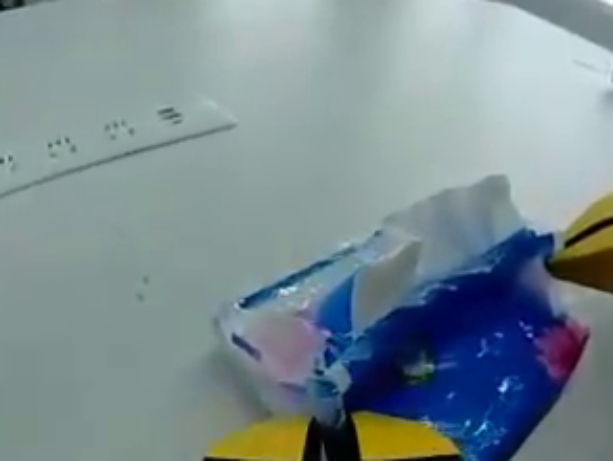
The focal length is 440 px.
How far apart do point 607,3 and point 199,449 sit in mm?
2289

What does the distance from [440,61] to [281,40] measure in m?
0.20

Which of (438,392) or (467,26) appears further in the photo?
(467,26)

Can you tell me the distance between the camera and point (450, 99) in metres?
0.41

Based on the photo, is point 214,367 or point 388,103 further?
point 388,103

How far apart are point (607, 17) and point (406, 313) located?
2190 mm

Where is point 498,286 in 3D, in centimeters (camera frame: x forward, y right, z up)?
(15.9, 7.4, -2.1)

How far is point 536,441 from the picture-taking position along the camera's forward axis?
0.14 meters

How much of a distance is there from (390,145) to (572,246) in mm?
171

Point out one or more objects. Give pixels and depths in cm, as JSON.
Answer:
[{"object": "power strip", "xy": [34, 170], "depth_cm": 23.7}]

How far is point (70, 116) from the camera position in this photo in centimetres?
29.2

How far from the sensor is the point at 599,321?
202 mm

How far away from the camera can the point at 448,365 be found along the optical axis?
0.14 meters

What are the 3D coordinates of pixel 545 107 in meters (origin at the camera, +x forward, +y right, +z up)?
(0.460, 0.283, 0.145)

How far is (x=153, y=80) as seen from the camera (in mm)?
353

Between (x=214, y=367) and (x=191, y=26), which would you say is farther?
(x=191, y=26)

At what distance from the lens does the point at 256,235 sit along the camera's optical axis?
0.722 ft

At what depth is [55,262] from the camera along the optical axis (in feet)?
0.61
